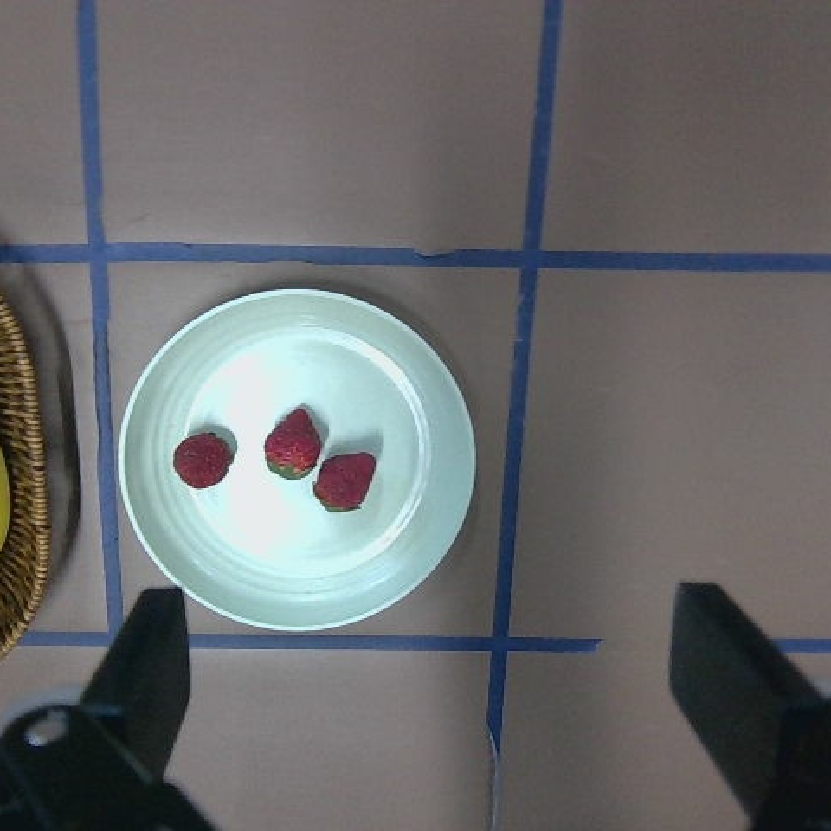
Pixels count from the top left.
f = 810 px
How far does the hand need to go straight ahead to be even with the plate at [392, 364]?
0.294m
